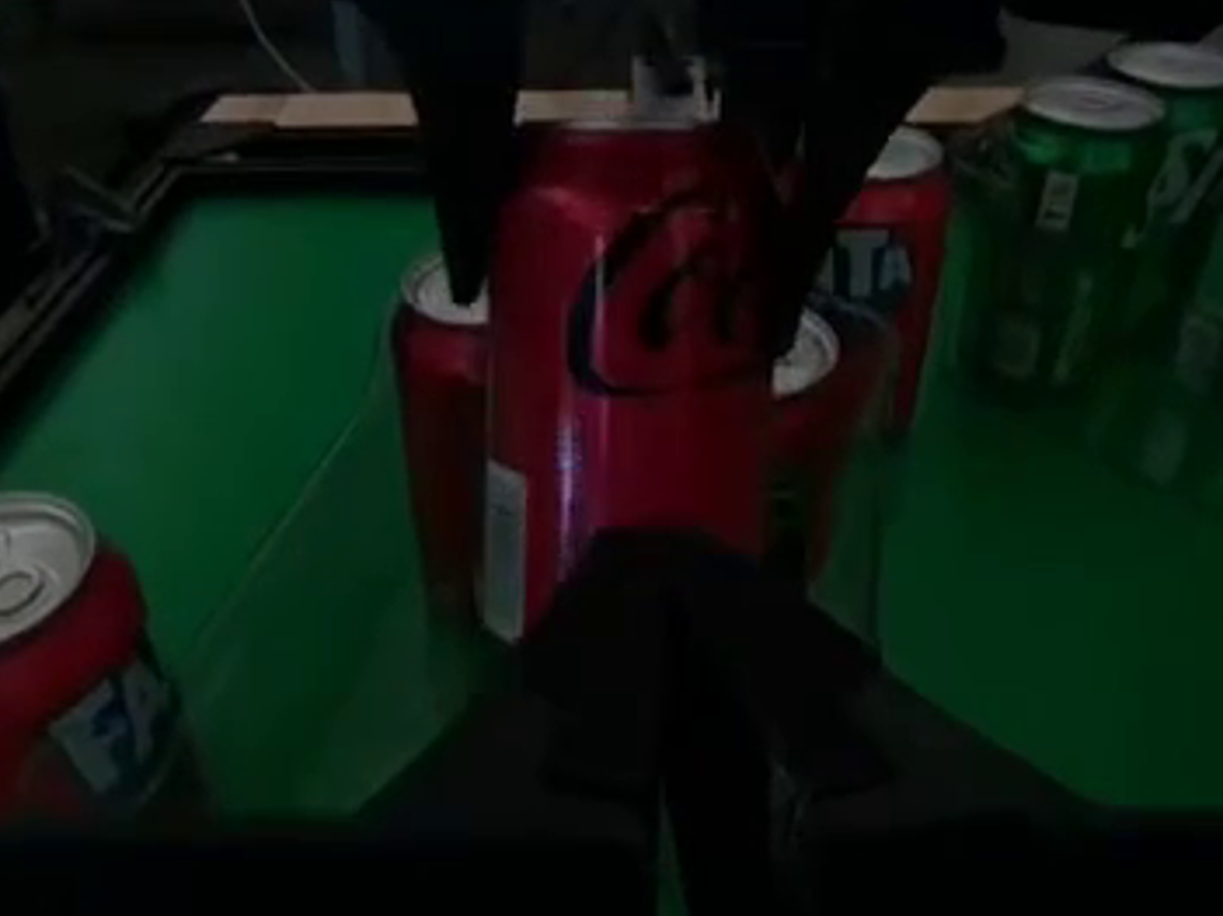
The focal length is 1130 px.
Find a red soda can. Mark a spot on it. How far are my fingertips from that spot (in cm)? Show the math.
Where the fingertips would meet: pixel (638, 580), depth ~ 11.0 cm
Red soda can: pixel (632, 388), depth ~ 23.3 cm
Ahead = object depth - fingertip depth = 23.3 - 11.0 = 12.3 cm
Right of the fingertips ~ 1.0 cm
Down from the fingertips ~ -1.8 cm
Total distance = sqrt(ahead**2 + right**2 + down**2) = sqrt(12.3**2 + 1.0**2 + (-1.8)**2) = 12.5 cm
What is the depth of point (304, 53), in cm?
287.0
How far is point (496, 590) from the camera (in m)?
0.271
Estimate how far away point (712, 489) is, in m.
0.243
